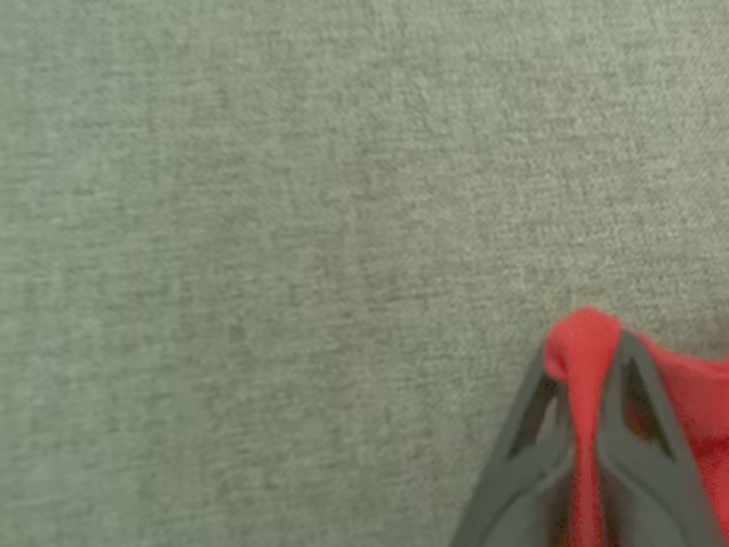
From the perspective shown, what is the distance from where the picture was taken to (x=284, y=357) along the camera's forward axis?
0.097m

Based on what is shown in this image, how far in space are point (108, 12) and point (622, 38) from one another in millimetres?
75

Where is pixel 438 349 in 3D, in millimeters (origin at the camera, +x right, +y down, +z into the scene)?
(9, 10, 95)

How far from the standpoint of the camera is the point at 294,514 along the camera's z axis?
0.092 metres

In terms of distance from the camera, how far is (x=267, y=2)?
0.113 meters

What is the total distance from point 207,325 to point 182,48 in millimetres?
41

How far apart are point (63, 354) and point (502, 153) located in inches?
2.41

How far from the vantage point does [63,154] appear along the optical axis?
109mm

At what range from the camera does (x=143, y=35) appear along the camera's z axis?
0.114 m

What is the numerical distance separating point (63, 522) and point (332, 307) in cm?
3.9

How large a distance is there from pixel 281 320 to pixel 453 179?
0.029 meters

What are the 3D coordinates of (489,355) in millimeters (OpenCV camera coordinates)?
(16, 11, 93)

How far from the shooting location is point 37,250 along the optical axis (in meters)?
0.106

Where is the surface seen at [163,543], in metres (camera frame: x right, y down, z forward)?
(-0.023, 0.032, 0.094)

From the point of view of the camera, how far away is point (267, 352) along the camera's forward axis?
9.8 centimetres

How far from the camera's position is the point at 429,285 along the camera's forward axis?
3.82 inches

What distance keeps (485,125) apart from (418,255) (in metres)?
0.022

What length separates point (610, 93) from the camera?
4.01 inches
